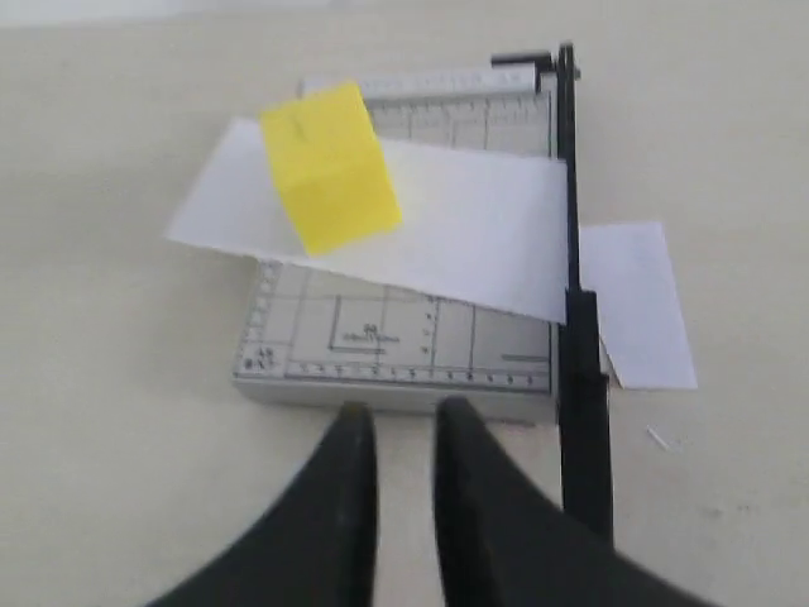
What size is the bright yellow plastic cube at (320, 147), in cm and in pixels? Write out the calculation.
True size ≈ 8.6 cm
Edge pixels: (303, 97), (353, 239)
Size in pixels = √((353 - 303)² + (239 - 97)²) = 151 px
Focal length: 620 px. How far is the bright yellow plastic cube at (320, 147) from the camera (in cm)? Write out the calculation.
Distance from the camera = focal length × true size / size in pixels = 620 × 8.6 / 151 = 35.3 cm
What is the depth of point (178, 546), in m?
0.34
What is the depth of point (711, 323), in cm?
34.4
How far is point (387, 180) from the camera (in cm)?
34.4
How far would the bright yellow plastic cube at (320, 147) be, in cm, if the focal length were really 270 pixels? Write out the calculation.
Distance from the camera = focal length × true size / size in pixels = 270 × 8.6 / 151 = 15.4 cm
